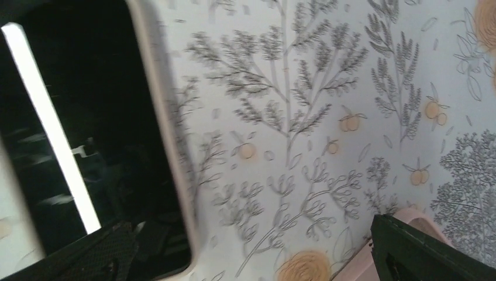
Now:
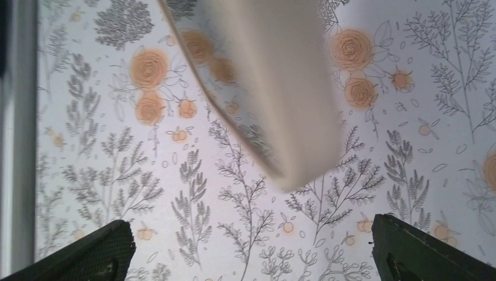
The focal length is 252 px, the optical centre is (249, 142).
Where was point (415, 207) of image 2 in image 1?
[404, 84]
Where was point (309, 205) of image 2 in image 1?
[271, 111]
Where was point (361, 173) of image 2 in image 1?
[336, 48]
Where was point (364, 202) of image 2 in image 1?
[344, 89]
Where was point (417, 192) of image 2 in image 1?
[405, 64]
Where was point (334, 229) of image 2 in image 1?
[311, 137]
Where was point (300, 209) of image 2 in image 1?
[259, 119]
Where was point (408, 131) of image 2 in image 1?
out of view
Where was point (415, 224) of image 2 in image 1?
[405, 106]
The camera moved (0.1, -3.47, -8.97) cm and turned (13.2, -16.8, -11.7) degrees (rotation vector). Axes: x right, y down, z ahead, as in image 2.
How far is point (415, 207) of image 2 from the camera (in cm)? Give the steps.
Same point in image 1: (404, 84)
Lens distortion: small
With the camera's turn undone = (404, 84) rotated by (-13.2, 16.8, 11.7) degrees = (534, 185)
Shift in x = 534 − 415 = 119 px
Pixels from centre = 534 − 249 = 285 px
Depth = (focal length × move right − pixels from centre × move ahead) / shift = (252 × 0.1 − 285 × (-8.97)) / 119 = (25.2 − (-2556.45)) / 119 = 2581.65 / 119 = 21.7 cm
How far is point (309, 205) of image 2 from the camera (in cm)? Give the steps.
Same point in image 1: (271, 111)
Lens distortion: small
With the camera's turn undone = (271, 111) rotated by (-13.2, 16.8, 11.7) degrees = (350, 183)
Shift in x = 350 − 309 = 41 px
Pixels from centre = 350 − 249 = 101 px
Depth = (focal length × move right − pixels from centre × move ahead) / shift = (252 × 0.1 − 101 × (-8.97)) / 41 = (25.2 − (-905.97)) / 41 = 931.17 / 41 = 22.7 cm
